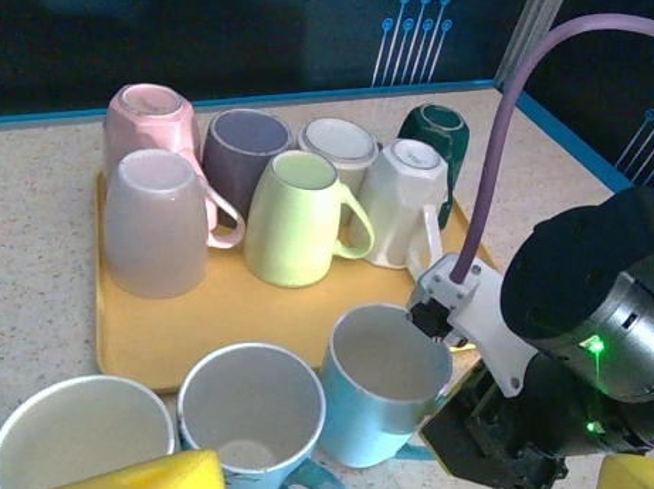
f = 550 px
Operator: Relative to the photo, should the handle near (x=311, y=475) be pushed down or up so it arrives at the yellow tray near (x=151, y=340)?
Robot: Up.
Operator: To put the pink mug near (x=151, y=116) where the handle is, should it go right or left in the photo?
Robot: Right.
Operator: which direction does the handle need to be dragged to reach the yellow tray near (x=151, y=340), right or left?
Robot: Left.
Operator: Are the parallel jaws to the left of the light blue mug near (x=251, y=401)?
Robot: No.
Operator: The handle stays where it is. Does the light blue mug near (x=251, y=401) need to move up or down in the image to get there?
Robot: Down.
